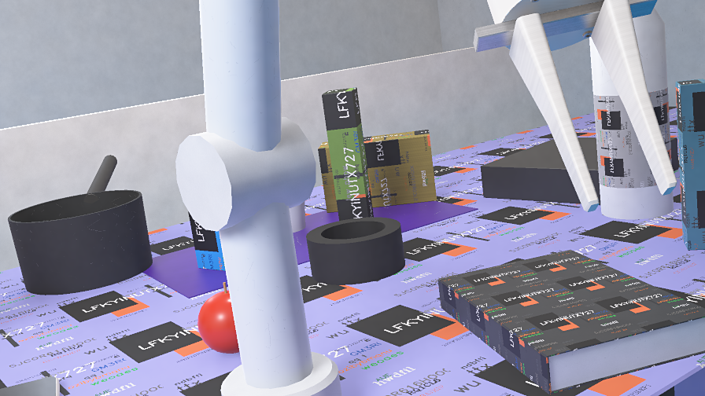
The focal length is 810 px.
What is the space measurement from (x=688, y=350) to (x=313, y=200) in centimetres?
81.5

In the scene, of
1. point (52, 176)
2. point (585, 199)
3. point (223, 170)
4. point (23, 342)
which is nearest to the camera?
point (585, 199)

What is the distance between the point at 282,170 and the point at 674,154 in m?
0.855

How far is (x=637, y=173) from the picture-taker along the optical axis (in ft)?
3.225

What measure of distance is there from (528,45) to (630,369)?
332 millimetres

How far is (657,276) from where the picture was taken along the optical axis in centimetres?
79.5

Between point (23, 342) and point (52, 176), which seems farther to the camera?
point (52, 176)

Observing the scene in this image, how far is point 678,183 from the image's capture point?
114.5 cm

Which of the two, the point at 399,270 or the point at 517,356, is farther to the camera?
the point at 399,270

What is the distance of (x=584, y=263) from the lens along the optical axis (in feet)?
2.523

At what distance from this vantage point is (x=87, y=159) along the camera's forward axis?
56.61 inches

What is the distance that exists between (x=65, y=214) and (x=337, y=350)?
0.583 m

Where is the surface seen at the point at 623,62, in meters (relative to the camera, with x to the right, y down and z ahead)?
(0.125, -0.063, 0.371)

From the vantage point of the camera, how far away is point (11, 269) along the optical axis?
1.166 metres

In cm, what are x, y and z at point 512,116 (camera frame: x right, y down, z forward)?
(41.0, -20.9, 206.6)

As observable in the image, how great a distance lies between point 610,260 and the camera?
2.820 feet

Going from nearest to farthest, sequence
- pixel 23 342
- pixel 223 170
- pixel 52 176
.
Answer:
pixel 223 170 → pixel 23 342 → pixel 52 176

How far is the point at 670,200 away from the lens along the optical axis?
1.004 meters

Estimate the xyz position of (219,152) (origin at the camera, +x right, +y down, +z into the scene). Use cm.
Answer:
(-8.6, -2.9, 52.5)

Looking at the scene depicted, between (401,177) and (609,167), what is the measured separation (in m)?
0.332

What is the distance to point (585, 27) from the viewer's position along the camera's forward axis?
39.6 centimetres

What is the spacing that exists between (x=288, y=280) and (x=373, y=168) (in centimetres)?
66.9

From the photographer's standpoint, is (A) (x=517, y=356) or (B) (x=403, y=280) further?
(B) (x=403, y=280)
